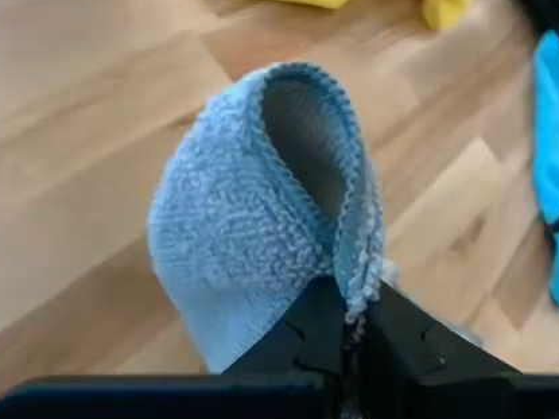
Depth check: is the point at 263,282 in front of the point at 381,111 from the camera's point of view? Yes.
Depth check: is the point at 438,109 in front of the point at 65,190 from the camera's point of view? No.
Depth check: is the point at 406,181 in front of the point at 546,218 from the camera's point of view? Yes.
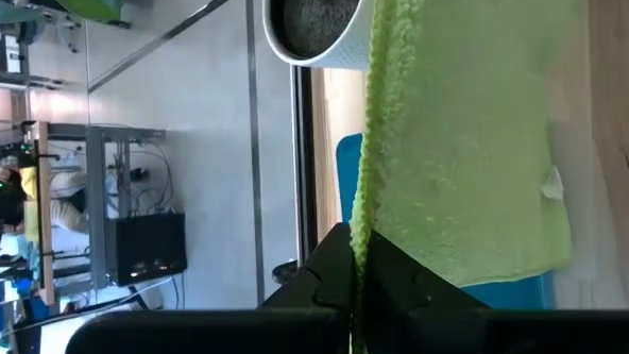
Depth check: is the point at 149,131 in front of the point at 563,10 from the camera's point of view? No.
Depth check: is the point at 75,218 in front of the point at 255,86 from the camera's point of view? No.
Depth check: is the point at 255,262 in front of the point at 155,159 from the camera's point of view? Yes.
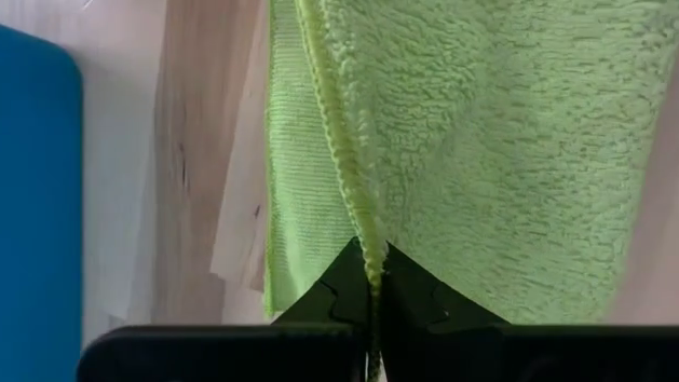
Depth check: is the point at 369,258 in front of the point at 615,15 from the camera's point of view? Yes.
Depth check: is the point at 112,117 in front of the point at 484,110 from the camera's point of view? No.
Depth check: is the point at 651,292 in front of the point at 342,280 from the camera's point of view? No.
